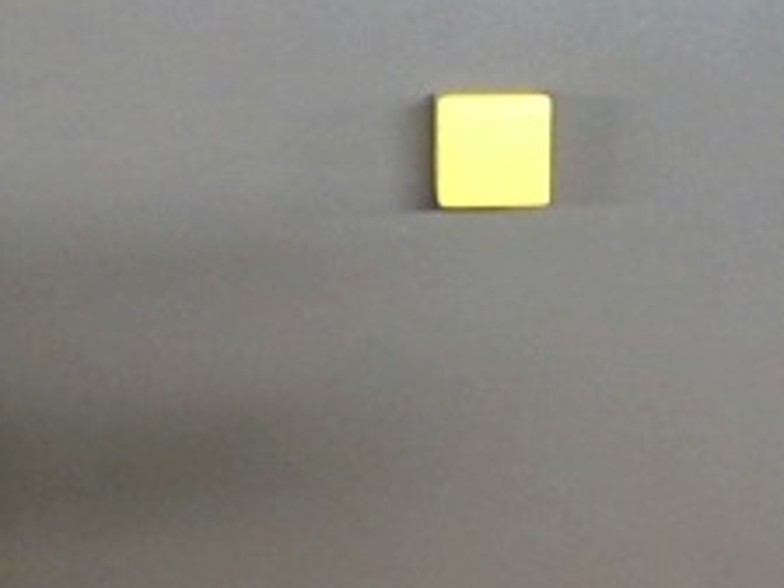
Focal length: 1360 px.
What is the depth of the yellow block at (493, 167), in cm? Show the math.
Real size ≈ 5.4 cm
Opposite edges: (493, 92), (493, 208)
Size in pixels = 208 − 92 = 116 px
Distance from the camera = focal length × real size ÷ size in pixels = 1360 × 5.4 ÷ 116 = 63.3 cm
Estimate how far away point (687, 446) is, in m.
0.68
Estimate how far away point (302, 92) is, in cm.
65.4
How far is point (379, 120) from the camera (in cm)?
65.6
